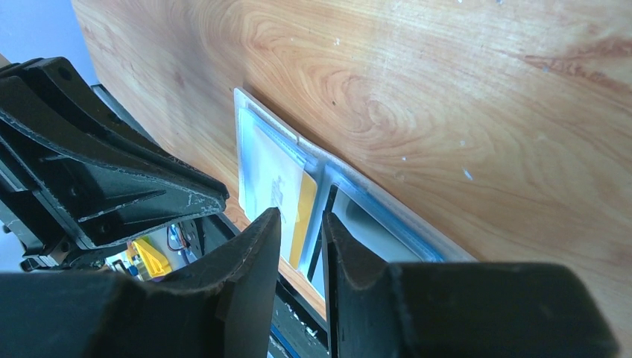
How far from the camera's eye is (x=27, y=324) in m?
0.030

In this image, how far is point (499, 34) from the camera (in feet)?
0.279

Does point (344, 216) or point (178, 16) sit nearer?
point (344, 216)

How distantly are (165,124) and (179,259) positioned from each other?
1.048 ft

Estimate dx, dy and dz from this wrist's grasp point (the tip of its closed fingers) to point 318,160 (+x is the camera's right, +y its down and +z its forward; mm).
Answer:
(9, -26, 3)

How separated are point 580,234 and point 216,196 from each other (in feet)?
0.563

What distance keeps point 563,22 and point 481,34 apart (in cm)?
1.8

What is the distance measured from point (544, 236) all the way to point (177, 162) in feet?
0.610

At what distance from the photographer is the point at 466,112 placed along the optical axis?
0.099 meters

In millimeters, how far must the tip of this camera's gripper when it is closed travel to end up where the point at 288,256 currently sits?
73

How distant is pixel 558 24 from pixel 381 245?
9.7 centimetres

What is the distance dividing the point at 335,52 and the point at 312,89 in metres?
0.023

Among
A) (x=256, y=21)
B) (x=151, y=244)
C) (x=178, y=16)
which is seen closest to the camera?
(x=256, y=21)

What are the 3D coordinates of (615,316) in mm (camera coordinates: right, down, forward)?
(86, 39, 90)

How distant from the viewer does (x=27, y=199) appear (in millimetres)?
169

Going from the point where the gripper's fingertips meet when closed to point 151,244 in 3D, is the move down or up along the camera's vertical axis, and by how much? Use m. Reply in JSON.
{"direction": "down", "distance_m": 0.133}

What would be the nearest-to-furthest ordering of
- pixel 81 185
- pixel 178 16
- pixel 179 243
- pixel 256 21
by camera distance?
pixel 256 21 → pixel 81 185 → pixel 178 16 → pixel 179 243

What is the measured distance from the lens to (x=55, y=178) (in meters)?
0.167

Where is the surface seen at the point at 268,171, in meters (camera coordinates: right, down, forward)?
(-0.026, -0.003, 0.191)

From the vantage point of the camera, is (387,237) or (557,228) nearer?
(557,228)

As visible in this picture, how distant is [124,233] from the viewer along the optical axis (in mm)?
197

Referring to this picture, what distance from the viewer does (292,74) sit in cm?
15.5

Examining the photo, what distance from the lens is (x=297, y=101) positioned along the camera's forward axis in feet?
0.524

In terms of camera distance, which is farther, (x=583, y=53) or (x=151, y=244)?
(x=151, y=244)

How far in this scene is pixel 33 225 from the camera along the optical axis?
170 millimetres

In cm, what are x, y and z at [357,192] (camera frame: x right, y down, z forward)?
(1.9, 0.7, 14.0)

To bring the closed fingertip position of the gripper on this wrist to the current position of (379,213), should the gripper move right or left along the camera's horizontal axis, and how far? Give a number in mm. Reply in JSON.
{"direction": "right", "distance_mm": 34}
